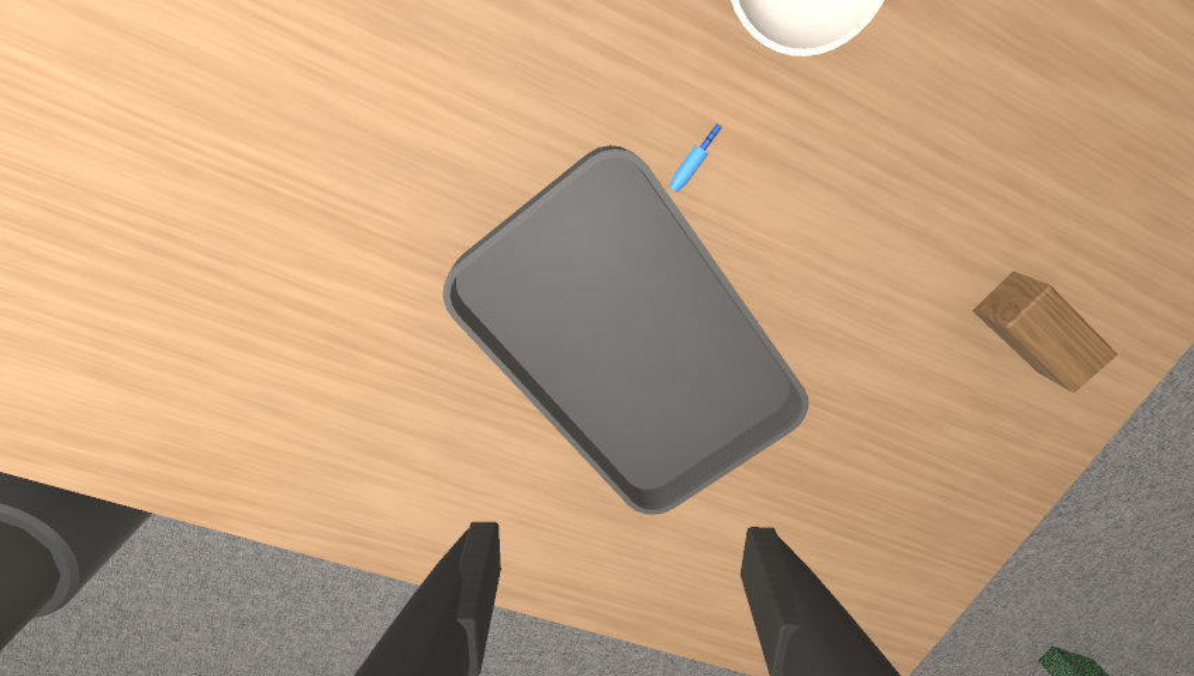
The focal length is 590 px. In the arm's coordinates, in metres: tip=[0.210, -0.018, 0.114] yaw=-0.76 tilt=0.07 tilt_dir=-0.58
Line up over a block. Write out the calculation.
Block: at (1045, 331)
Going straight down, the gripper lands at: (586, 324)
Error right in the picture ≈ 0.252 m
Error up in the picture ≈ 0.006 m
Picture right, in the arm's axes = (cos(yaw), sin(yaw)) = (cos(-0.76), sin(-0.76)) = (0.725, -0.689)
Picture up, in the arm's axes = (-sin(yaw), cos(yaw)) = (0.689, 0.725)
Move = error right × picture right + error up × picture up = 0.252 × (0.725, -0.689) + 0.006 × (0.689, 0.725) = (0.187, -0.169) m
New position = tip + move = (0.210, -0.018) + (0.187, -0.169) = (0.397, -0.187) m
Distance to move = √(0.187² + (-0.169)²) = 0.252 m
Already lined up (within 0.02 m)? 0.252 ≥ 0.02, so no
